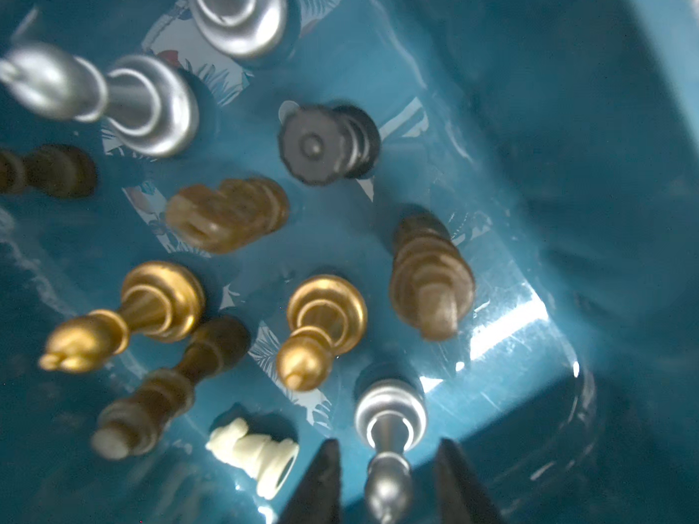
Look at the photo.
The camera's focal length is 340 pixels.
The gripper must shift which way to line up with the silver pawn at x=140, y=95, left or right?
left
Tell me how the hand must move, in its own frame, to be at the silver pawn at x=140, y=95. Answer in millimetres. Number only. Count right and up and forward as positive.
[-63, 87, 31]
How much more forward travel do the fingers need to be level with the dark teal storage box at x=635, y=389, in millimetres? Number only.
8
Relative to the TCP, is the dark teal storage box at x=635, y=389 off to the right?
Yes
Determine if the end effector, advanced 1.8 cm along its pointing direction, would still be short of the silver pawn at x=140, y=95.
Yes
